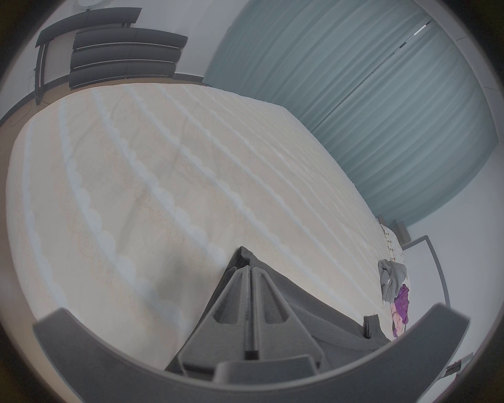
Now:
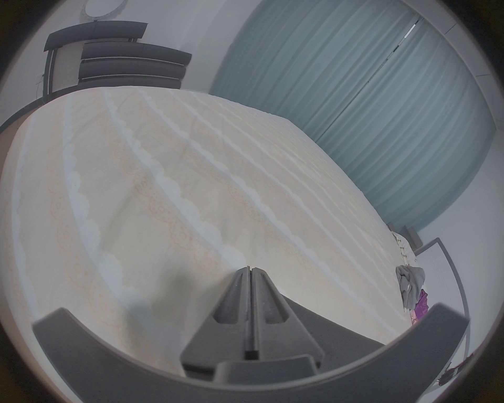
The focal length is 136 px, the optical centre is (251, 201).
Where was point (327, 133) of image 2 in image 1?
[324, 123]
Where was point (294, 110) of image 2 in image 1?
[292, 97]
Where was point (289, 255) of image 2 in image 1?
[264, 250]
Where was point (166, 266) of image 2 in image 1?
[166, 261]
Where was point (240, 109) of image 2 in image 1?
[233, 101]
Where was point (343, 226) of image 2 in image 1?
[324, 221]
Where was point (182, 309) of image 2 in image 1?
[179, 292]
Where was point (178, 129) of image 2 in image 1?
[170, 134]
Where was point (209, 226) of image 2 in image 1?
[198, 229]
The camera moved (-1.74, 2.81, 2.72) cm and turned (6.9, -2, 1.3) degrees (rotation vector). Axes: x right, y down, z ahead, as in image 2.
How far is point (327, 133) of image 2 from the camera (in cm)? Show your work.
In image 1: (324, 123)
Lens distortion: too large to triangulate
Depth ≈ 116.6 cm
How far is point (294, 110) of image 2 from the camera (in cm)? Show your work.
In image 1: (292, 97)
Lens distortion: too large to triangulate
Depth ≈ 122.0 cm
